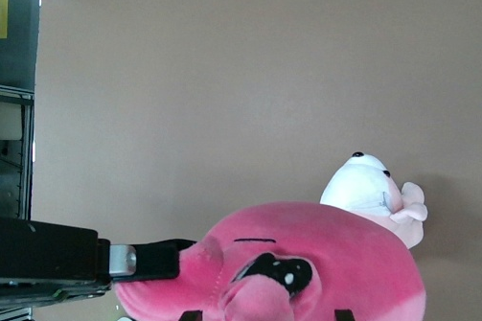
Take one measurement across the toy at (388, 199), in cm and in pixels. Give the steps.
True span: about 11.9 cm
Opposite edges: (336, 173), (425, 219)
Span in the image = sqrt((425 - 336)^2 + (219 - 173)^2) = 100 px
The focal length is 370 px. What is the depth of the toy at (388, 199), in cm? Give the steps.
Depth = focal length * true span / span in the image = 370 * 11.9 / 100 = 44.0 cm
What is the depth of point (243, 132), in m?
0.754
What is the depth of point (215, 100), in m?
0.796
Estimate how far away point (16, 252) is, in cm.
19.3
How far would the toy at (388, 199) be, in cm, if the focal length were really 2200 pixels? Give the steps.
Depth = focal length * true span / span in the image = 2200 * 11.9 / 100 = 261.8 cm
